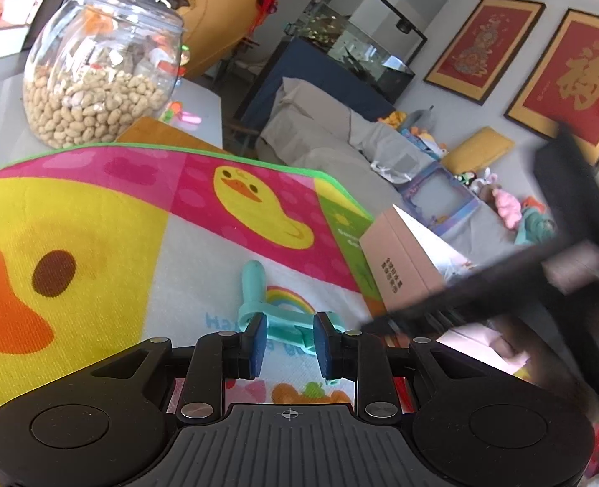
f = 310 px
Out of pixel 70,376 and pixel 318,136, closest to the camera is pixel 70,376.
Out of pixel 357,243 and pixel 454,455, closest to the camera is pixel 454,455.
The z-distance from the camera to pixel 376,61 is 222 cm.
Pixel 352,84 sits 207 cm from the camera.
From the viewpoint of this photo, pixel 347,85 is 206 cm away.
